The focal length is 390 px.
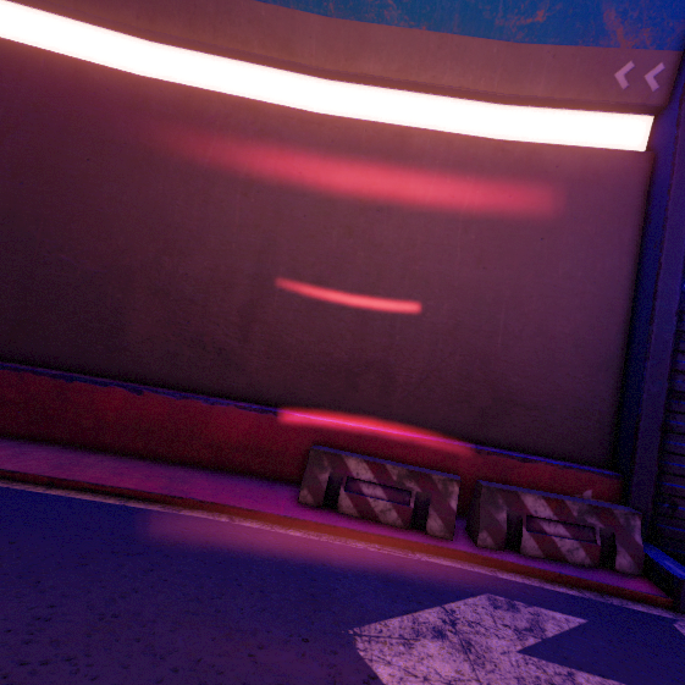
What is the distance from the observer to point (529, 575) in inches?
205

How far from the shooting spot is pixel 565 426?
736 centimetres

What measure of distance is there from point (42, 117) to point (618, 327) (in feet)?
40.1

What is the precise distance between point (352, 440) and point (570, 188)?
6.71 meters

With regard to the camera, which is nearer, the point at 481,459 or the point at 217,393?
the point at 481,459

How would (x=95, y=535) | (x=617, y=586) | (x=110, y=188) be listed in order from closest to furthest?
1. (x=95, y=535)
2. (x=617, y=586)
3. (x=110, y=188)

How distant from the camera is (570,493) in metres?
6.70

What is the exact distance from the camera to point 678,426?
21.3 ft

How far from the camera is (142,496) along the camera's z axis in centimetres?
576

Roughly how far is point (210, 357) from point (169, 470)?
232 centimetres

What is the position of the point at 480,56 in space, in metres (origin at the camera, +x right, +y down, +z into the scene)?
(2.78, -5.70, 7.87)

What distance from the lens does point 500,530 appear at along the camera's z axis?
5635 millimetres

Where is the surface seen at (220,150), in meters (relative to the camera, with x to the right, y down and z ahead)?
(-2.55, -4.03, 8.49)

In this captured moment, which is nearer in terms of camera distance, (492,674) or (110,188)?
(492,674)

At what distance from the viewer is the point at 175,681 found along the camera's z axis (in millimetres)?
2717

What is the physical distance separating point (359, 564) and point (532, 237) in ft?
22.5

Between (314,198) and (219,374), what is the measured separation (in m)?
4.19

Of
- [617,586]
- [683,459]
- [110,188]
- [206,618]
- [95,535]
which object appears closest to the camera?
[206,618]

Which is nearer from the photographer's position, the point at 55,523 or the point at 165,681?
the point at 165,681

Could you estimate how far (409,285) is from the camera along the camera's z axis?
8084 mm

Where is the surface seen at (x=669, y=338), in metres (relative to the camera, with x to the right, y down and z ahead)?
(5.66, -0.06, 6.50)

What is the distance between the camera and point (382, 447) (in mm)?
7250

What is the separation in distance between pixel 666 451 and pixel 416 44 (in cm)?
900
